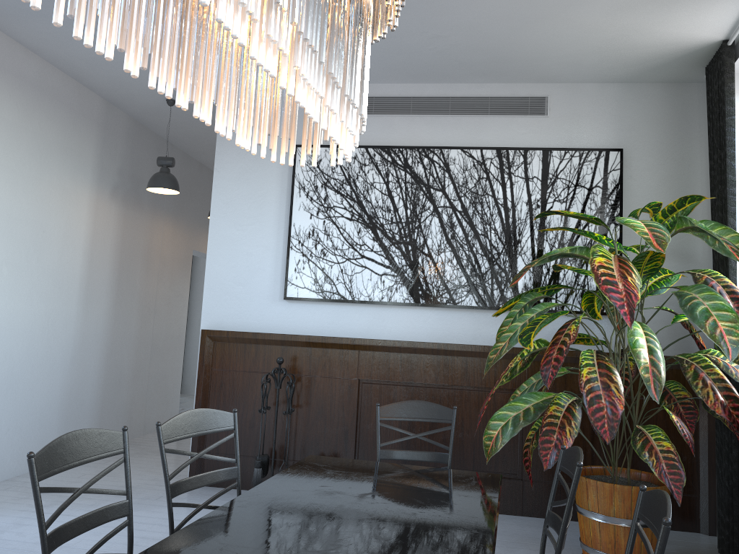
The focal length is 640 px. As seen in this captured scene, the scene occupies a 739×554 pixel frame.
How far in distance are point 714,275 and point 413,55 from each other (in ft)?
8.28

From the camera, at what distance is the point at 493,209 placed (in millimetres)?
4979

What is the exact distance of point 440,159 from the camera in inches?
200

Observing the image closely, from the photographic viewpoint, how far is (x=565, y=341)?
3357mm

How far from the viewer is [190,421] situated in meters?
2.45

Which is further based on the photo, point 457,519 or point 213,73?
point 457,519

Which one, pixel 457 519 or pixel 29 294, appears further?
pixel 29 294

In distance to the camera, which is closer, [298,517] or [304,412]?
[298,517]

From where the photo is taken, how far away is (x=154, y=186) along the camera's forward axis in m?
5.72

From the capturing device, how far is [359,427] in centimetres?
495

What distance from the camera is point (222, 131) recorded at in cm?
133

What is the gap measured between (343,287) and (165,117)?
9.34ft

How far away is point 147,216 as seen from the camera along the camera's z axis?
693cm

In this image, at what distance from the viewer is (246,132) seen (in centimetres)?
144

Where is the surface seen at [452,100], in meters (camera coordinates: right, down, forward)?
(0.67, -1.22, 5.16)

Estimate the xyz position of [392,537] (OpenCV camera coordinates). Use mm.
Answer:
(66, 837, 1869)

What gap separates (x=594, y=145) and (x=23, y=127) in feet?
14.5

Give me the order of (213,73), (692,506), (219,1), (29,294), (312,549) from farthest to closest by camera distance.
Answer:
(29,294)
(692,506)
(312,549)
(213,73)
(219,1)

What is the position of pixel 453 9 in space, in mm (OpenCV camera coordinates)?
(525, -1515, 3995)

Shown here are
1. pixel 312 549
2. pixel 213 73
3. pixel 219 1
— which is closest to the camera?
pixel 219 1

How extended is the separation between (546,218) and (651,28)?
1.50 meters

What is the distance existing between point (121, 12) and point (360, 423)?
4.31m

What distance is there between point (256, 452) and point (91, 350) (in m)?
2.07
